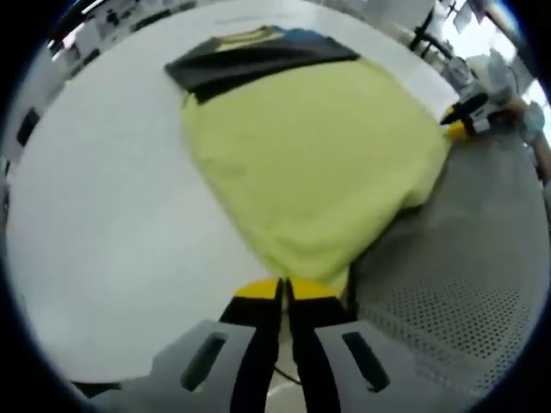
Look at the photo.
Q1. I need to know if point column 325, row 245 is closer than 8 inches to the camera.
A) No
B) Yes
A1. B

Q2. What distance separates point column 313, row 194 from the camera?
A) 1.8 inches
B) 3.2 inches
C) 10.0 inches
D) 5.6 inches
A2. D

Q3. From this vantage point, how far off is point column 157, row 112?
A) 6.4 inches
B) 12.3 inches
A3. A

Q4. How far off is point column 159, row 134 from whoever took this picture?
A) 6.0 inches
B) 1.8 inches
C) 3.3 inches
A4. A

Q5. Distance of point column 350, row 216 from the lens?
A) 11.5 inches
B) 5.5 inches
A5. B

